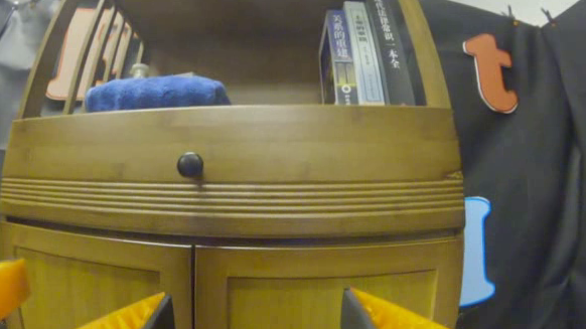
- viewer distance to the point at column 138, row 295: 261 mm
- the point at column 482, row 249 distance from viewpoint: 704 mm
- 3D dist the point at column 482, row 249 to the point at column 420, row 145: 595 mm
